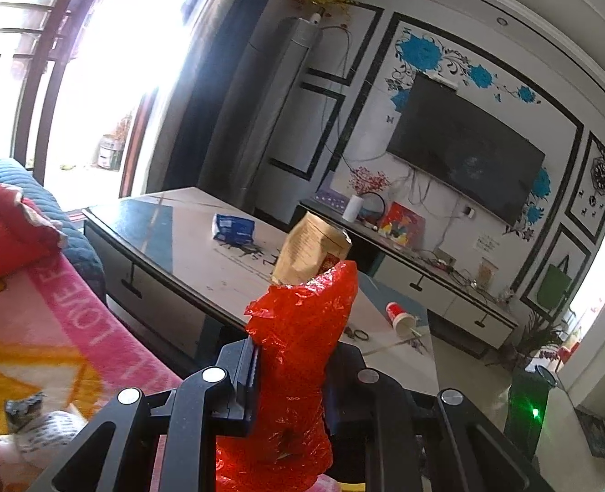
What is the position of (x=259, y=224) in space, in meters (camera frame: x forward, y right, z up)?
(1.276, -0.196, 0.098)

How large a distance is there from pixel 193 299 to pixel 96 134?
2.463 meters

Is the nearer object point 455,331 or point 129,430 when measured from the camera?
point 129,430

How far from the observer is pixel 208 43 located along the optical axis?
1.298 metres

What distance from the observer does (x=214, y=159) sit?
2.059 metres

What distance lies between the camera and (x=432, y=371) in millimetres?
755

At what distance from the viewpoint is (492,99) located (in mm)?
1681

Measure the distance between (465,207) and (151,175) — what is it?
2322 millimetres

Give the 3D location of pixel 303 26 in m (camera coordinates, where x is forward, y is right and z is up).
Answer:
(1.671, 0.028, 1.697)

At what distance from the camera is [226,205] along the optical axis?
1.335m

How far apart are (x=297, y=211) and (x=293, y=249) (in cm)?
124.0

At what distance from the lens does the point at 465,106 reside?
1730 mm

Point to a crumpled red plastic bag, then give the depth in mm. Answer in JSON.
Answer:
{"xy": [293, 378], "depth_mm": 91}

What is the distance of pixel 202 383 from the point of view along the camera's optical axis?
72mm

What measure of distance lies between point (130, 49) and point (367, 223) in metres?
2.472

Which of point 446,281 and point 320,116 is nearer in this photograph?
point 446,281

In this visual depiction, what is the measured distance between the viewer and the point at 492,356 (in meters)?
1.884

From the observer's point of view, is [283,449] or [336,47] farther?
[336,47]
